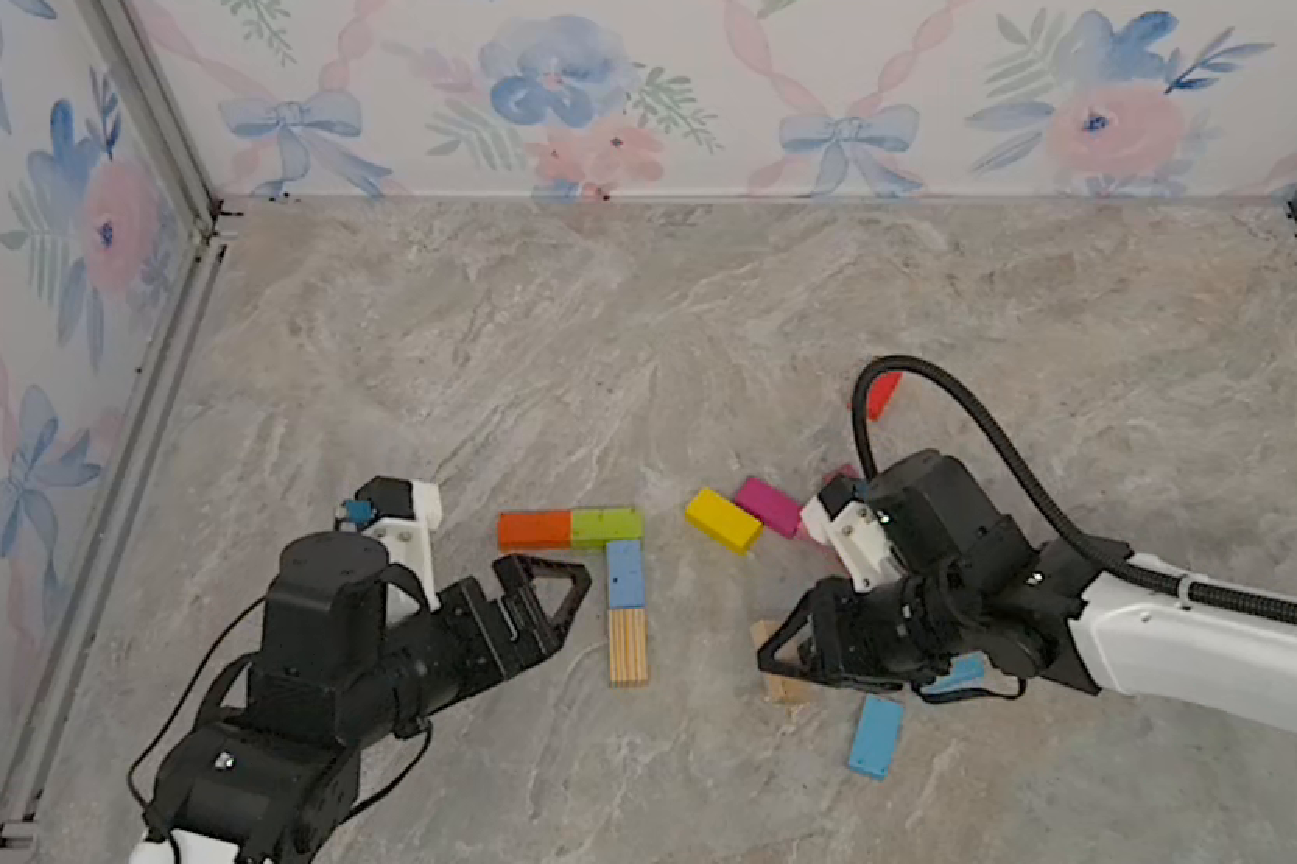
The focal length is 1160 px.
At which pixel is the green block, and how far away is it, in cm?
(590, 526), 98.2 cm
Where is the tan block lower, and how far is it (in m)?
(626, 628), 0.923 m
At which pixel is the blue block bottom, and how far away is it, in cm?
(883, 724), 88.4 cm
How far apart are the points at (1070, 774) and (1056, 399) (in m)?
0.348
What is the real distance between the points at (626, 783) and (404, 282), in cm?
54.9
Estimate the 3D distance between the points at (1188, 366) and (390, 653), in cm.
79.9
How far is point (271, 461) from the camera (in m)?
1.038
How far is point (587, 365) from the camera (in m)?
1.105
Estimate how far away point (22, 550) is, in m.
0.951
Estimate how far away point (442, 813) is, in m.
0.850
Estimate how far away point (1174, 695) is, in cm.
59.7
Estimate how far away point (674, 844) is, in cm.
83.6
